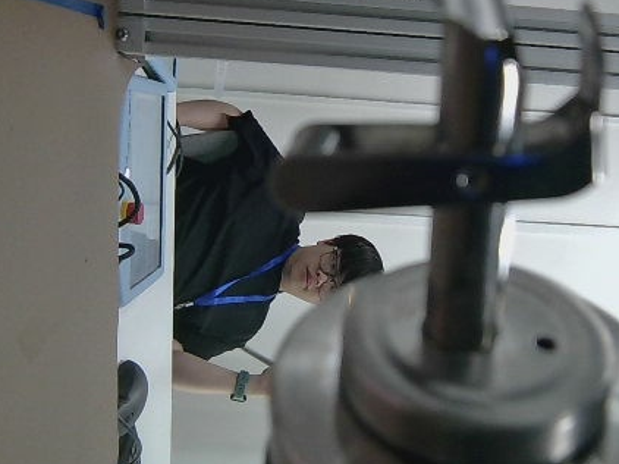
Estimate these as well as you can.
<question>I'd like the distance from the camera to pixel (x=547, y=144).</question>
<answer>5.7 inches</answer>
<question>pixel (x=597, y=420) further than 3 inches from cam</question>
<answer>yes</answer>
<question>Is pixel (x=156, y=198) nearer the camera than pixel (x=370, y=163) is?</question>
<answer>no</answer>
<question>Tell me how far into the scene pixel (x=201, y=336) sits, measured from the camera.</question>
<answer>65.6 inches</answer>
